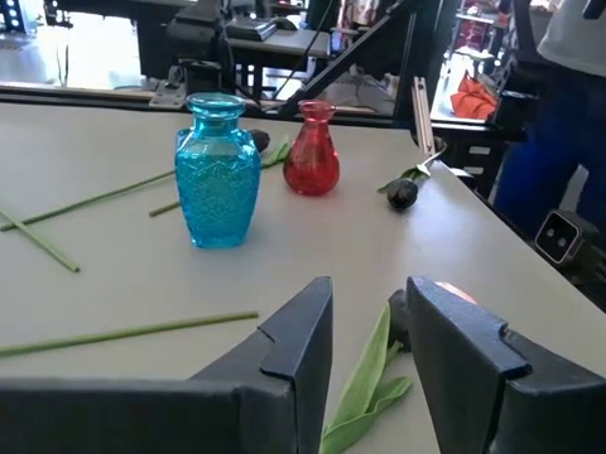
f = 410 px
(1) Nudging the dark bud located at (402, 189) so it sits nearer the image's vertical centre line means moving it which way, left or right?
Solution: left
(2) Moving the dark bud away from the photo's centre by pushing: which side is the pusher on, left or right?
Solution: left
